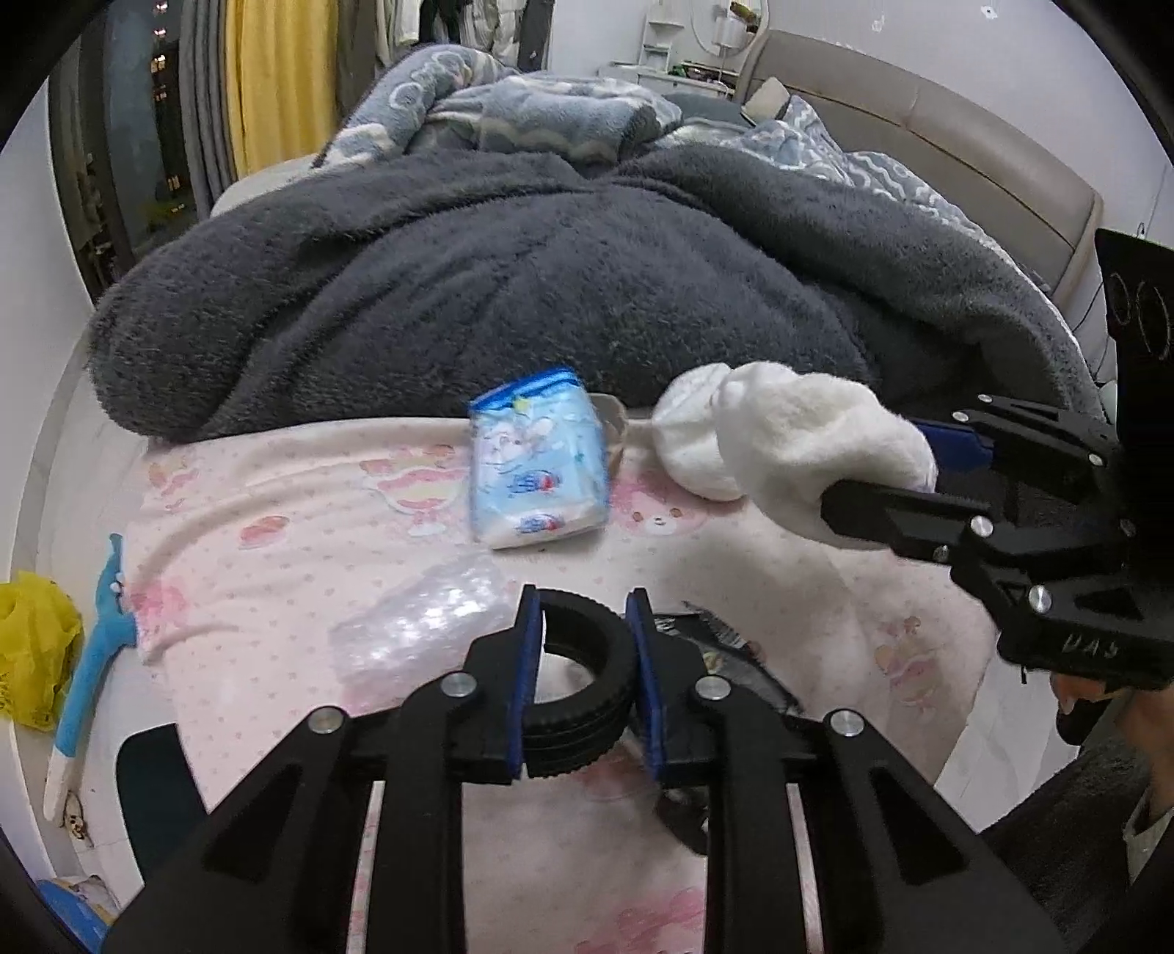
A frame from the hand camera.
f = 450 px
the blue-and-white soft tissue packet at (x=540, y=452) width ... 6 cm
3D distance between the thick dark grey fleece blanket at (x=401, y=286) and the pink cartoon-print blanket at (x=258, y=541) ... 14 cm
closest between the pink cartoon-print blanket at (x=258, y=541) and the thick dark grey fleece blanket at (x=401, y=286) ... the pink cartoon-print blanket
